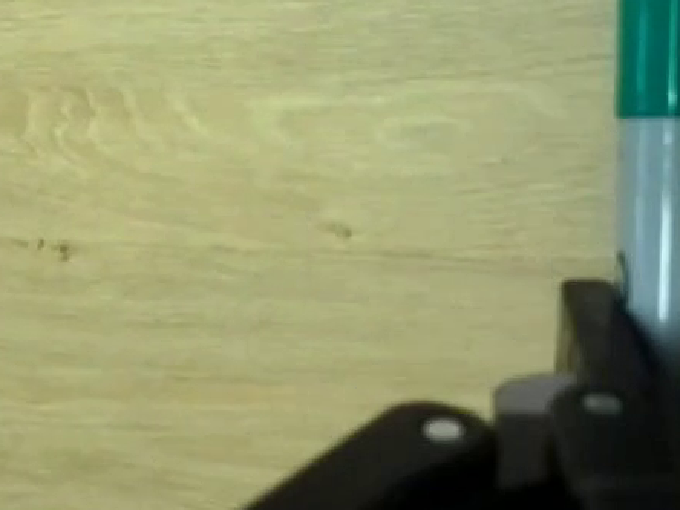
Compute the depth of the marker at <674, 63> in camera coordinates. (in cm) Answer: About 15.0 cm from the camera.
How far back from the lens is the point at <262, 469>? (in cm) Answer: It's 48.6 cm away.
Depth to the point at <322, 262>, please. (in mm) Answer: Estimated at 415 mm.
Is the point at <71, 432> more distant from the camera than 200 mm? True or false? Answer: True
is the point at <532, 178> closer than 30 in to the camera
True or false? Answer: True
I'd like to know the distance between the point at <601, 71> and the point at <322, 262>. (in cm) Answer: Best guess: 12.9 cm.
